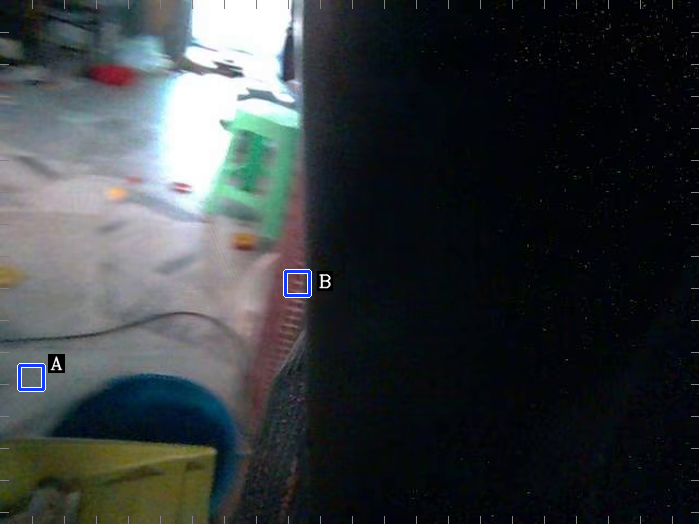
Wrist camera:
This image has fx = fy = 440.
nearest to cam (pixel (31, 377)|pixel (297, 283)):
pixel (297, 283)
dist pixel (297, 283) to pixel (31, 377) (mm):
621
